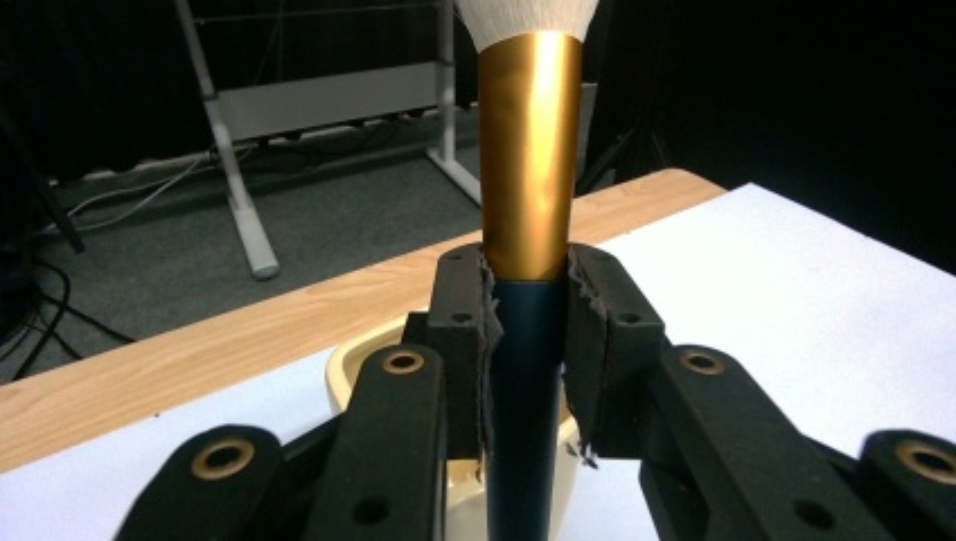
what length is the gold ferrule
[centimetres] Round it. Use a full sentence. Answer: Tip to tip, the gold ferrule measures about 4 cm.
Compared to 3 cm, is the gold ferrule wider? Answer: no
